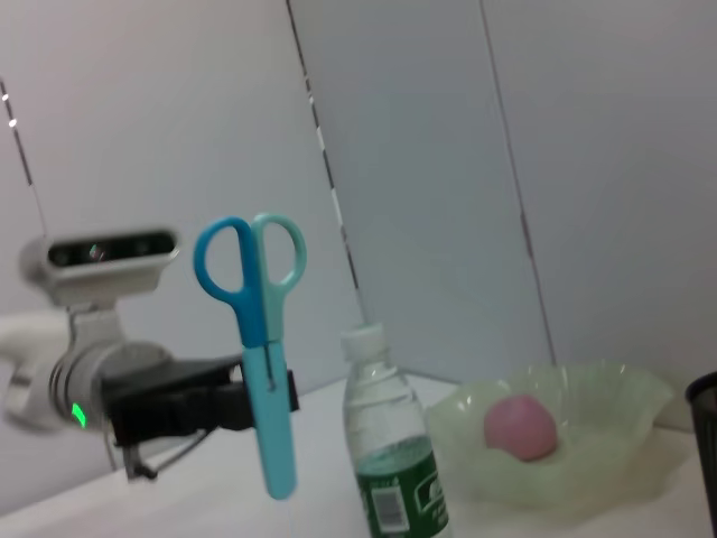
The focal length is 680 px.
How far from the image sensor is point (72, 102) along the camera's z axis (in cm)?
87.5

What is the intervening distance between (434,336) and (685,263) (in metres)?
0.396

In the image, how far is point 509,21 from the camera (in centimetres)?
64.9

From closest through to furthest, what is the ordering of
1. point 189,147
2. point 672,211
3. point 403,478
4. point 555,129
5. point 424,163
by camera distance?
point 403,478, point 672,211, point 555,129, point 424,163, point 189,147

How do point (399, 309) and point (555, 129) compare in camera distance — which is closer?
point (555, 129)

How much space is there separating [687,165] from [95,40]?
2.393ft

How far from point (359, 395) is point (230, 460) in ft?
1.314

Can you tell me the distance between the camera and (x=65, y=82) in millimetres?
872

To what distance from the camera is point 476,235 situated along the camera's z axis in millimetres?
772

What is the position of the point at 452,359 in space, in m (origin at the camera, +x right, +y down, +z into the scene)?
(0.112, 0.115, 0.882)

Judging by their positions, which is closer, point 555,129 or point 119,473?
point 555,129

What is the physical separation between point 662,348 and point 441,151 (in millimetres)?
325

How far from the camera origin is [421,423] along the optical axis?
48.1 cm

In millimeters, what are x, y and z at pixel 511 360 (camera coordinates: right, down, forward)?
(167, 103, 779)

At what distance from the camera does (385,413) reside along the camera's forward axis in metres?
0.470

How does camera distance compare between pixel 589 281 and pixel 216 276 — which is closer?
pixel 589 281

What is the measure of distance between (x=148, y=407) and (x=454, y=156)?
47.3 cm

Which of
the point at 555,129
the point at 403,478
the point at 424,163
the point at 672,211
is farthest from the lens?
the point at 424,163

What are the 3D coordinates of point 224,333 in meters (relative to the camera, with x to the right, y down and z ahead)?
(-0.201, 0.089, 0.964)

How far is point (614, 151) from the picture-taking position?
1.928 ft

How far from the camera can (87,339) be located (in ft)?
1.611

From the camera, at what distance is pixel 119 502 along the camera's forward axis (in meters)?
0.770

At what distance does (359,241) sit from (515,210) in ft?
1.132
